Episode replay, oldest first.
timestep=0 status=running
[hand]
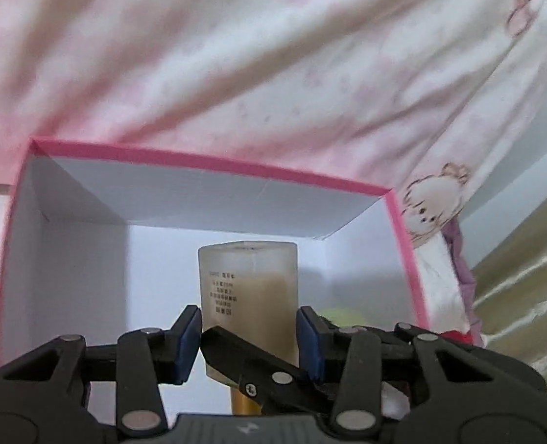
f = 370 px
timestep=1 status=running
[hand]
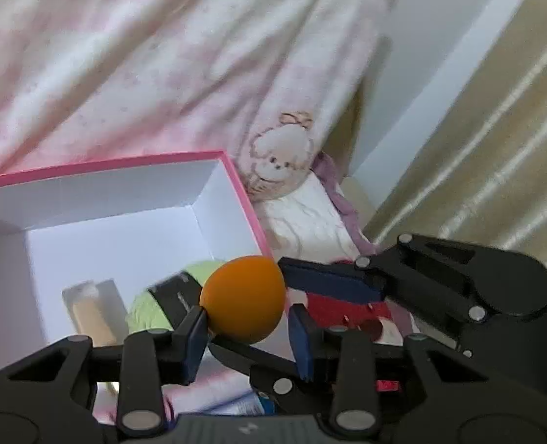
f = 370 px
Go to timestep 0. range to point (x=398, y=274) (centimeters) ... 28.8
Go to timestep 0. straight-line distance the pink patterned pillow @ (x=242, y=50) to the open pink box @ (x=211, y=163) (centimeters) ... 7.8
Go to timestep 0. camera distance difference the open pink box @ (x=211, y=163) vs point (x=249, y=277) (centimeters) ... 8.7
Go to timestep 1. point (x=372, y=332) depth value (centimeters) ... 45.7
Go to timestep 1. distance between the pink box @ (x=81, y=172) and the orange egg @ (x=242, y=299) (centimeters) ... 22.1
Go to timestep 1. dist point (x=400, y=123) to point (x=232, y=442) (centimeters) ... 99.4
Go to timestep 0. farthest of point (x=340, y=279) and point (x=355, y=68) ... point (x=340, y=279)
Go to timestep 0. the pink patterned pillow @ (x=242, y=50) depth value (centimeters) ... 21.9
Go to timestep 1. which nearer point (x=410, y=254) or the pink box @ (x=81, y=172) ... point (x=410, y=254)
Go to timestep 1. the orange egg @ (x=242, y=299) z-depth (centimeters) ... 15.1
